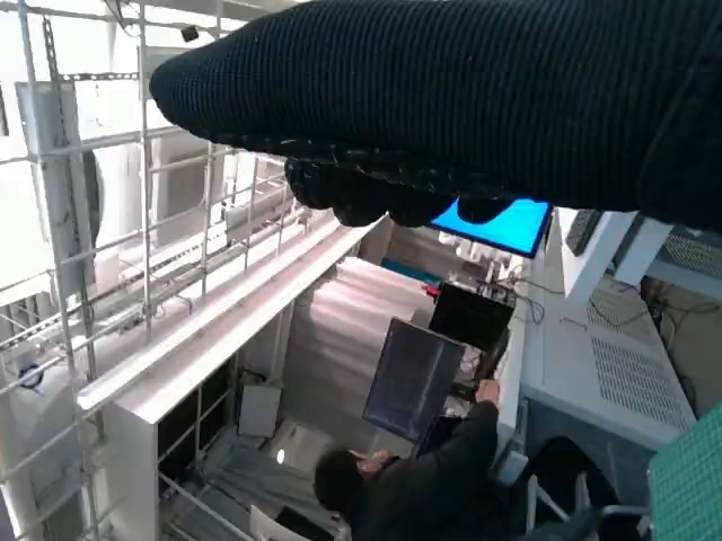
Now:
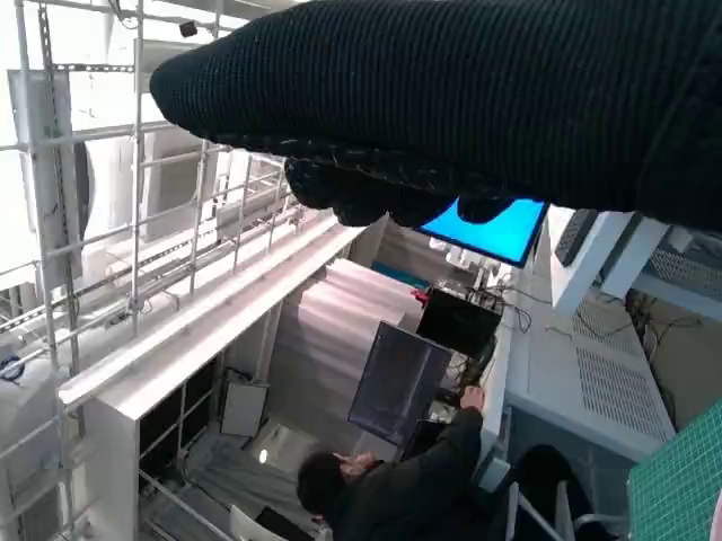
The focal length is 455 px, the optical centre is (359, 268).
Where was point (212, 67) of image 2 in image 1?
on the gripper
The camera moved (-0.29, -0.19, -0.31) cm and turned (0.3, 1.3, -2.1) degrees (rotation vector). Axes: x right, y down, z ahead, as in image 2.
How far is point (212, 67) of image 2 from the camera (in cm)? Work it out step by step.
Same point in image 1: it moves with the camera, so can't triangulate
Depth: about 7.6 cm
